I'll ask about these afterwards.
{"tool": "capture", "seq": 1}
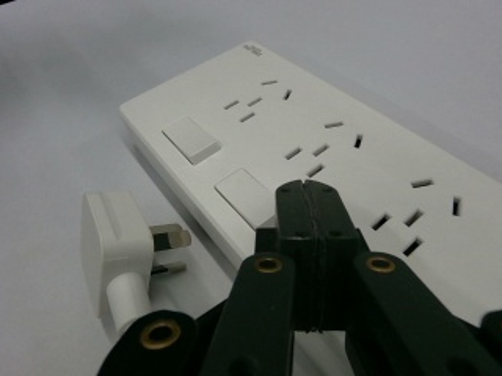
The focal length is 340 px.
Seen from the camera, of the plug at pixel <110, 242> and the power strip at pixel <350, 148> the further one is the power strip.
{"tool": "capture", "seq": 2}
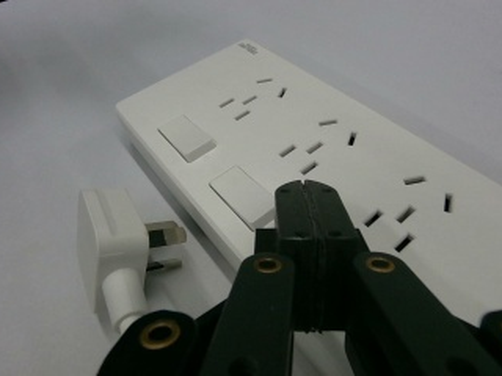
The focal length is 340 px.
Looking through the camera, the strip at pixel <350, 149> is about 0.13 meters away.
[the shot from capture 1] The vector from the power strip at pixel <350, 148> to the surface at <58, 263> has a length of 0.13 meters.
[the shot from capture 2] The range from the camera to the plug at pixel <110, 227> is 0.11 meters.
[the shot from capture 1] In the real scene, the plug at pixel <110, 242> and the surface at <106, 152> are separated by 0.10 meters, point to point.
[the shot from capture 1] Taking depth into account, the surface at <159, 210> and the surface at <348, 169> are 0.09 meters apart.
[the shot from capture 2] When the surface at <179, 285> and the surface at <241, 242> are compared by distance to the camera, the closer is the surface at <241, 242>.
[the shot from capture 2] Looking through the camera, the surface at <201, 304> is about 0.13 meters away.
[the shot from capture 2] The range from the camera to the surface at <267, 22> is 0.25 meters.
